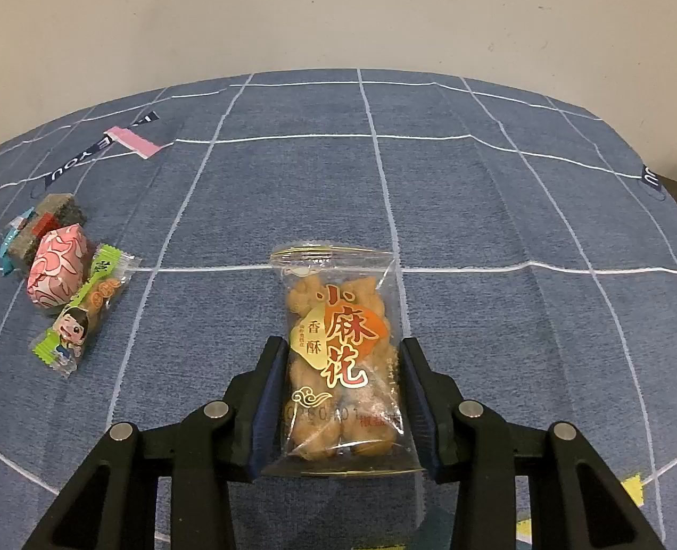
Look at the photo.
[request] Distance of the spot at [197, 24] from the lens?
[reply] 27.8cm
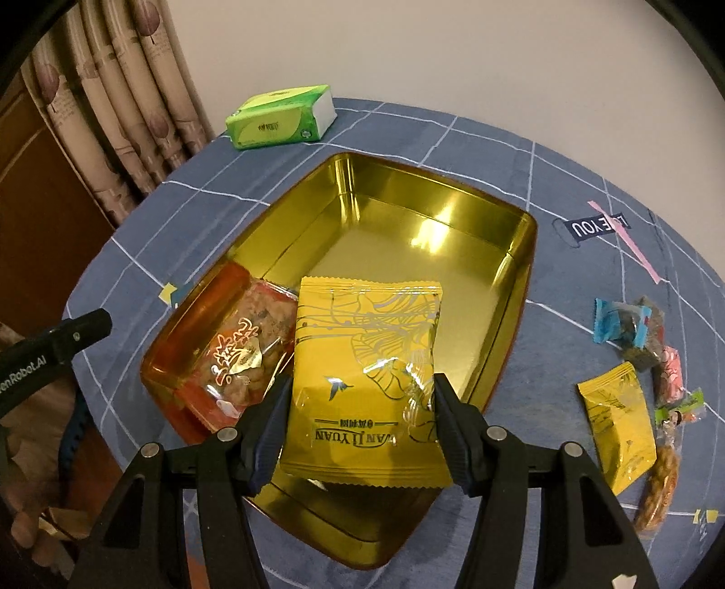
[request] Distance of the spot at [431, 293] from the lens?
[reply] 13.2cm
